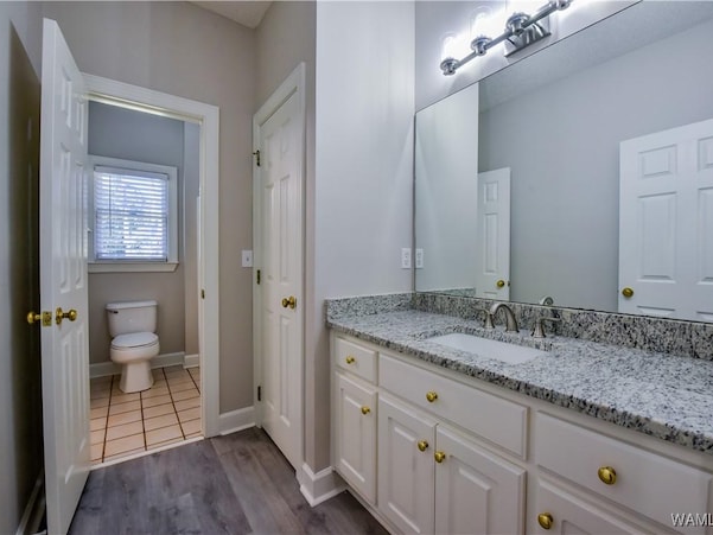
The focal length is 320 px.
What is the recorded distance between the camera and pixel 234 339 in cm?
212

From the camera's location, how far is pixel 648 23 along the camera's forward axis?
1.10m

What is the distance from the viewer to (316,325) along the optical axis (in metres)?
1.50

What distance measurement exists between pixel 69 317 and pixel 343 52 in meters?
1.65

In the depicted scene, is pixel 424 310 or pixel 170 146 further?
pixel 170 146

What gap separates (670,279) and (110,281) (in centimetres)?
380

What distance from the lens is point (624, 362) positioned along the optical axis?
3.09 ft

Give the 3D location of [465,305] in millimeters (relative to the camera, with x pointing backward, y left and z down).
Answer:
(-1597, -531, 185)

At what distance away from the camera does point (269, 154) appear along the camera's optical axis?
1993 mm

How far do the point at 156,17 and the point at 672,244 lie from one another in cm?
267

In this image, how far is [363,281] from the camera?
65.2 inches

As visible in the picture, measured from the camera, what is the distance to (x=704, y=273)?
0.99 m

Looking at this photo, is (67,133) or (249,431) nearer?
(67,133)

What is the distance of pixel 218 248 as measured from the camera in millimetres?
2044

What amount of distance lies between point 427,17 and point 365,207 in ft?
3.68

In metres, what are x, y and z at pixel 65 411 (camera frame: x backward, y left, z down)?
(-1.26, 1.15, 0.57)

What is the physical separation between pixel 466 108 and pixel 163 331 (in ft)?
10.8

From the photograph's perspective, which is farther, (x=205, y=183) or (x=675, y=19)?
(x=205, y=183)

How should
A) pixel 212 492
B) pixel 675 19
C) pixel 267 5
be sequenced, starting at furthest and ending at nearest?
pixel 267 5 → pixel 212 492 → pixel 675 19

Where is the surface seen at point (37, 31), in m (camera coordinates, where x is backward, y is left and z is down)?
(-1.49, 1.49, -1.10)

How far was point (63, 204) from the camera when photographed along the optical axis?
1252 mm

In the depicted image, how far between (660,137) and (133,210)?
12.3ft

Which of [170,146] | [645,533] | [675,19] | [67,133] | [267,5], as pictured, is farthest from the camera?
[170,146]
